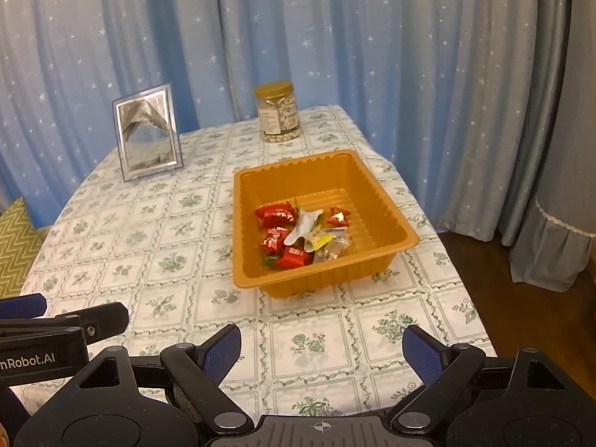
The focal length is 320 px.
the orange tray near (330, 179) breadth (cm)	21.5
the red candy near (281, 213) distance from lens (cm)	47.6
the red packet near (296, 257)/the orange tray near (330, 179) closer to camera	red packet
